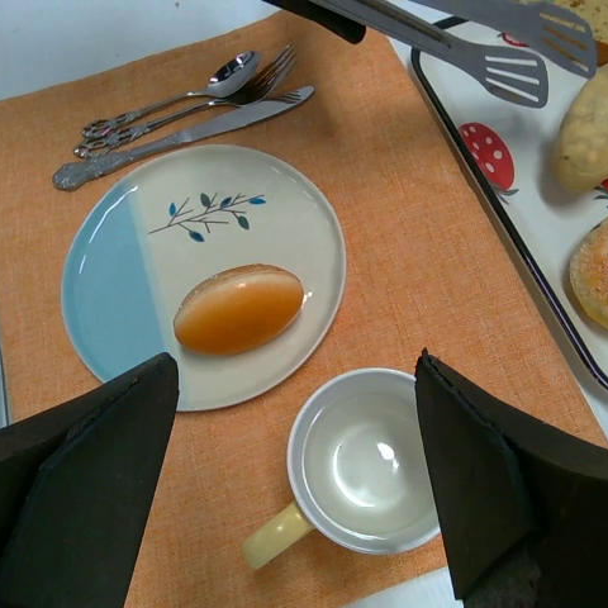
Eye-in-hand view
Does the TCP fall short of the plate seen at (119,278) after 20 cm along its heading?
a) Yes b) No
b)
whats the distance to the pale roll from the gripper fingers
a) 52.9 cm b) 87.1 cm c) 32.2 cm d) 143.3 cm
c)
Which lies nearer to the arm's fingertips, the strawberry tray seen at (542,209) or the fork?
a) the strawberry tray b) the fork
a)
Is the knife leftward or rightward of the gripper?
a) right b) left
b)
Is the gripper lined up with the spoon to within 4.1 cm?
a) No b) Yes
a)
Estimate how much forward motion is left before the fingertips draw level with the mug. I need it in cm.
1.7 cm
